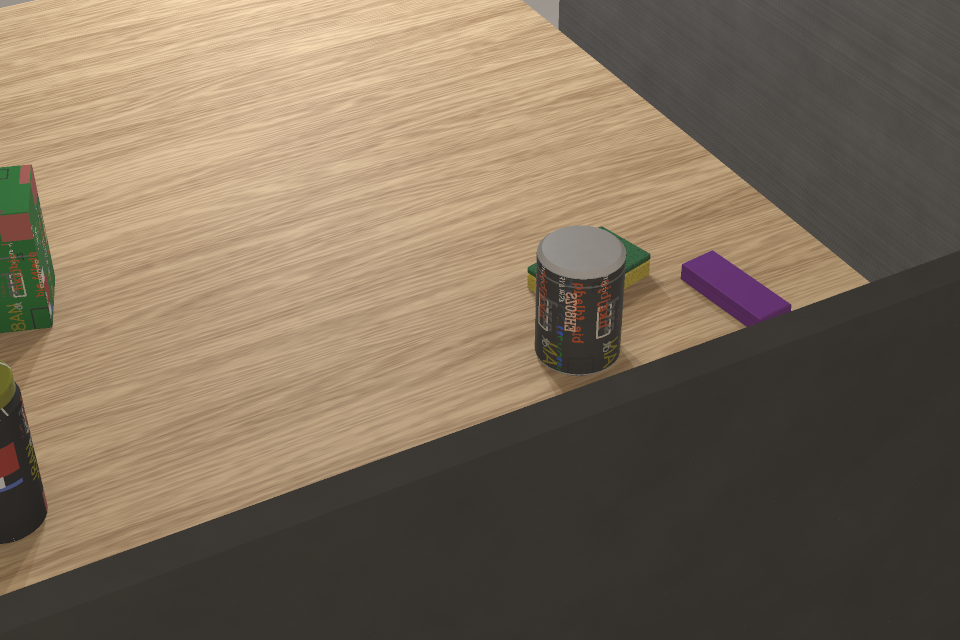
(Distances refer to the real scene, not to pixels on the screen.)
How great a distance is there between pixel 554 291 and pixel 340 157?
1.351 feet

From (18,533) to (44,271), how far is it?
0.952 ft

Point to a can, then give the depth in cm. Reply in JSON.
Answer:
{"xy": [579, 300], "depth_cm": 130.4}

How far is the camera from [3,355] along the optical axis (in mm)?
1383

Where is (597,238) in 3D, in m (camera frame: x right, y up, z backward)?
(0.098, 0.068, -1.328)

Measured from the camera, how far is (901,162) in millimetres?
1735

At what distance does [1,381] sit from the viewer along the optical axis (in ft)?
3.728

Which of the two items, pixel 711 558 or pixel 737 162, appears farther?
pixel 737 162

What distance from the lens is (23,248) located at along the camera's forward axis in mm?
1358

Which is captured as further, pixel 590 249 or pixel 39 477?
pixel 590 249

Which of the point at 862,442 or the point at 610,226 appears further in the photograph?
the point at 610,226

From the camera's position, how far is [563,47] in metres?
1.821

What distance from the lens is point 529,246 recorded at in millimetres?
1510

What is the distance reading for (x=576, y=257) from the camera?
51.43 inches

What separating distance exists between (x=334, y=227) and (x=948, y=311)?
80.7 cm

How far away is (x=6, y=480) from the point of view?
3.817 feet

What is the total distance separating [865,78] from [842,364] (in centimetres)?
100.7

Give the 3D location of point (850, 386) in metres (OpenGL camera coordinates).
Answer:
(0.192, -0.034, -0.826)
